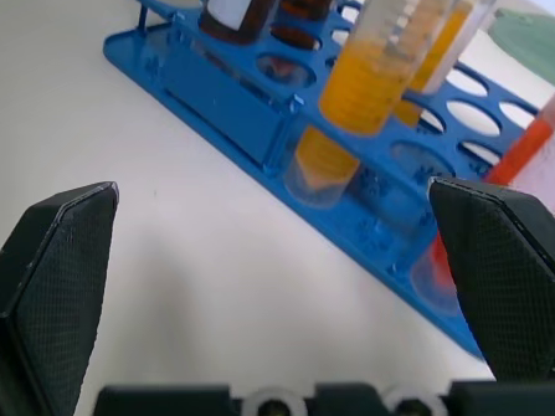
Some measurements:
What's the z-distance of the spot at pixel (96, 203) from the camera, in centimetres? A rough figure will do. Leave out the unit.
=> 9
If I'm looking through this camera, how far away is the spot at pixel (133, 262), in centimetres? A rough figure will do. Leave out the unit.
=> 17
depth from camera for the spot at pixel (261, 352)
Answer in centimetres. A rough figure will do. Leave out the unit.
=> 16
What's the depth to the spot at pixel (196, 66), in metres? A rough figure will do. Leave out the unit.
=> 0.21
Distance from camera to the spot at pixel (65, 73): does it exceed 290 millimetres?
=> nope
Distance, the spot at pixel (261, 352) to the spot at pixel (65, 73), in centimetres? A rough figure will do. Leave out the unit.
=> 16
